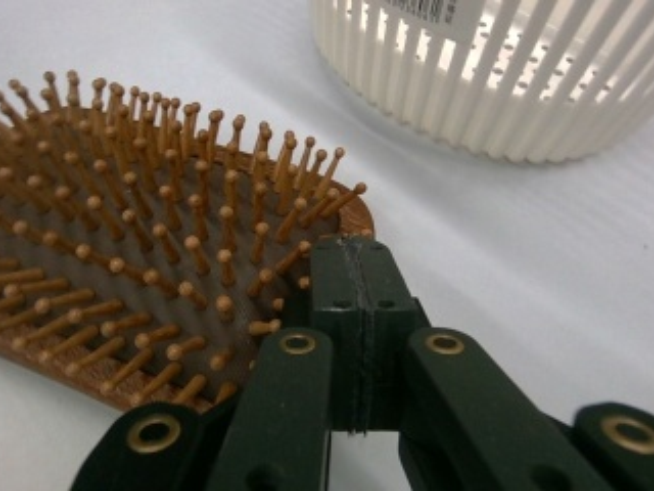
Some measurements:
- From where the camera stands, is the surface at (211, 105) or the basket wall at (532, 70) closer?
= basket wall at (532, 70)
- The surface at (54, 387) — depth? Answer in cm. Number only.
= 11.4
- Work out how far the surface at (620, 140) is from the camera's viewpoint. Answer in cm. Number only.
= 16.5
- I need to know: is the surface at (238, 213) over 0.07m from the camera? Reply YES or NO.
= YES.
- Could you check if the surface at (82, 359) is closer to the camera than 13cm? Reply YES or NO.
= YES.
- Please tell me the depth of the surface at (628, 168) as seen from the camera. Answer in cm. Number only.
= 16.5
